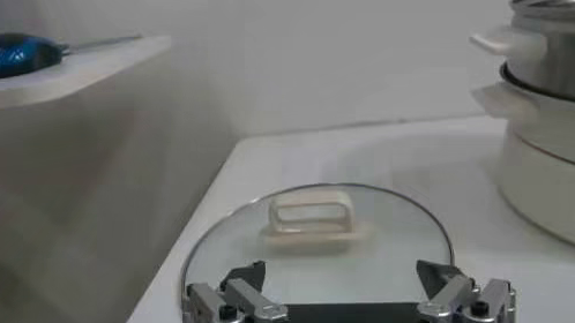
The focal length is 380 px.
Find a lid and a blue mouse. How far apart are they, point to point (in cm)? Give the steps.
Lid: at (340, 238), depth: about 38.4 cm
Blue mouse: at (9, 54), depth: about 35.2 cm
Difference across the image: about 35.8 cm
Depth difference = 38.4 - 35.2 = 3.2 cm
Total distance = sqrt(difference across the image^2 + depth difference^2) = sqrt(35.8^2 + 3.2^2) = 35.9 cm
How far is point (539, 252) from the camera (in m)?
0.373
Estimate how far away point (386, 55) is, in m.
0.674
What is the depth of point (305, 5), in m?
0.637
